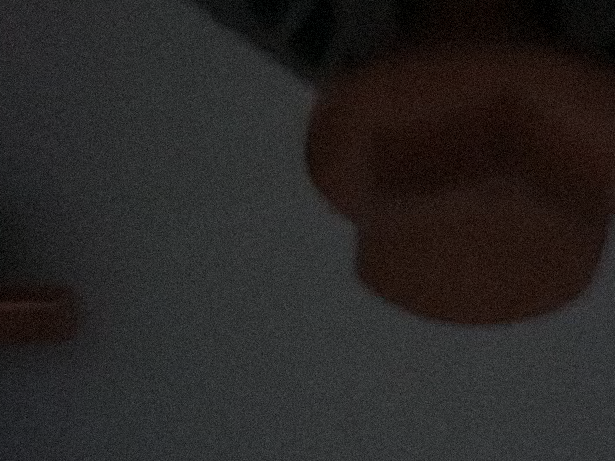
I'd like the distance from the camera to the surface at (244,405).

25.3 cm.

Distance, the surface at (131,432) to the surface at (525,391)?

13.3 cm.

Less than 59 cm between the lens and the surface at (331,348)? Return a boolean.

True

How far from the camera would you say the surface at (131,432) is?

25.0 cm.

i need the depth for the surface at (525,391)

26.2 cm.

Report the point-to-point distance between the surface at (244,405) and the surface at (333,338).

3.7 cm.

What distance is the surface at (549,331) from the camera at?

26.4 cm.

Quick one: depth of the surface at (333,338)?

25.6 cm.

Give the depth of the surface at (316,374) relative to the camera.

25.6 cm.

